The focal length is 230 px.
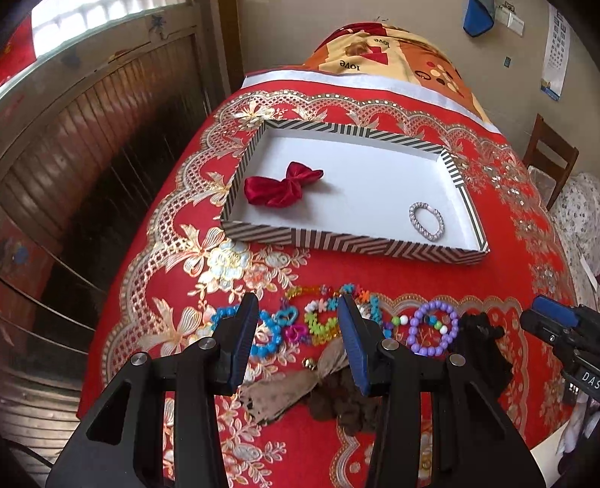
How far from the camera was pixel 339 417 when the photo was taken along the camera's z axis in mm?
159

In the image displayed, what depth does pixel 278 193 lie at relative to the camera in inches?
10.79

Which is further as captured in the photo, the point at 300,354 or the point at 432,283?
the point at 432,283

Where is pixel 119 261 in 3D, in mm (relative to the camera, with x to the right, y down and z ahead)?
(-354, 34, 359)

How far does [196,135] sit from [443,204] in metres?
0.461

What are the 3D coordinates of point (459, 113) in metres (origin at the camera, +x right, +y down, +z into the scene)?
(0.400, -0.327, 0.417)

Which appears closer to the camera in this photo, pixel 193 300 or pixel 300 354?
pixel 300 354

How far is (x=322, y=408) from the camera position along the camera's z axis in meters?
0.160

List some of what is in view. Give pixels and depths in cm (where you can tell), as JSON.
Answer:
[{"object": "red satin bow", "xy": [281, 185], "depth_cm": 28.5}, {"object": "silver chain bracelet", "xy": [427, 221]}, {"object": "blue beaded bracelet", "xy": [262, 338]}, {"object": "shallow striped-rim white tray", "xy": [349, 240], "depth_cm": 23.5}]

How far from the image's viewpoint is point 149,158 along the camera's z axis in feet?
1.366

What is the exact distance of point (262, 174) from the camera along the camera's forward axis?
1.074 feet

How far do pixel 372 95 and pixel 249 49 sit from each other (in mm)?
541

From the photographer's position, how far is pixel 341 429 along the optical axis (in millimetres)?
163

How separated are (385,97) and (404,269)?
15.66 inches

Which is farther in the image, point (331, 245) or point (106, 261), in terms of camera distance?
point (106, 261)

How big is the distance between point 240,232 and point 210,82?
0.642 meters

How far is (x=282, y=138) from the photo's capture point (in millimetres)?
380

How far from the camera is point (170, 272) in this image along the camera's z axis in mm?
244
